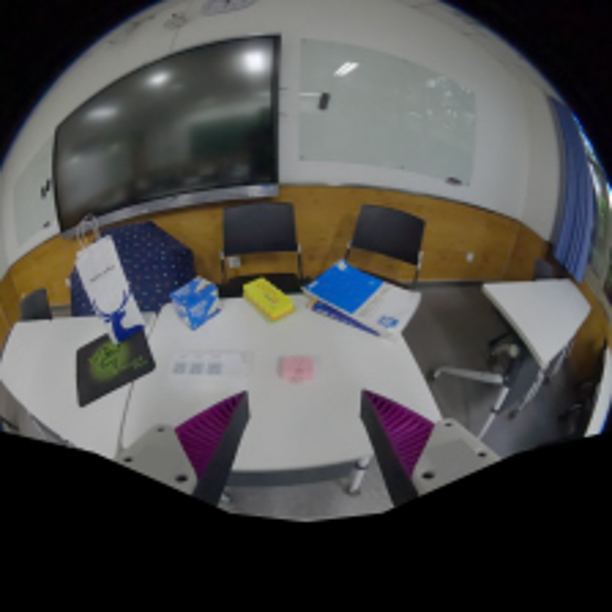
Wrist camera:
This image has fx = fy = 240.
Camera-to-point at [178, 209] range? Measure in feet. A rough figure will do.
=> 4
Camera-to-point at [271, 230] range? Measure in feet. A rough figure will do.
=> 4
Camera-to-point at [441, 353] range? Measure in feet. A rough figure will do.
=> 5
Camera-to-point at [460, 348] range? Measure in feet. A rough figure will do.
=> 5
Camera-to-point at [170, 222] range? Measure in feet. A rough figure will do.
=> 5
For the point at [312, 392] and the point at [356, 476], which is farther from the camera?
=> point at [356, 476]
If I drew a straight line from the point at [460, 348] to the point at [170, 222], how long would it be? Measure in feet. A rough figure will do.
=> 8
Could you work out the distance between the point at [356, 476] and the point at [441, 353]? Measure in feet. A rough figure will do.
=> 4
